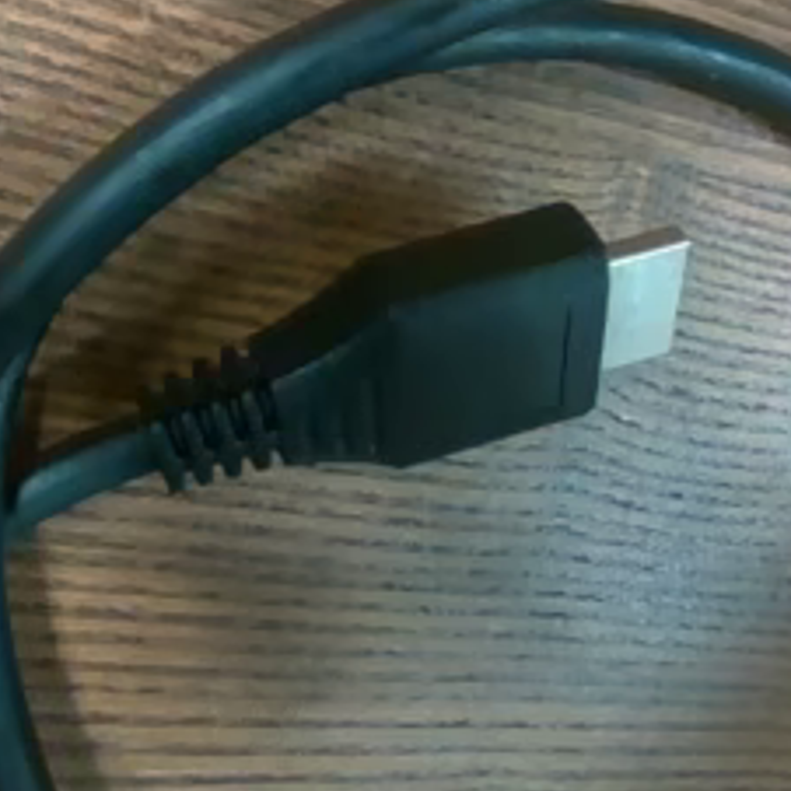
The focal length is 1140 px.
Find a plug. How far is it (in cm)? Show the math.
Pixel: (449, 348)
Edge pixels: (151, 426), (681, 279)
Span in the image = sqrt((681 - 151)^2 + (426 - 279)^2) = 550 px
Actual span: about 5.0 cm
Depth = focal length * actual span / span in the image = 1140 * 5.0 / 550 = 10.4 cm
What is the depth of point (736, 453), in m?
0.13
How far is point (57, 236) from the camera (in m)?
0.09
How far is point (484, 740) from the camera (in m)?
0.13
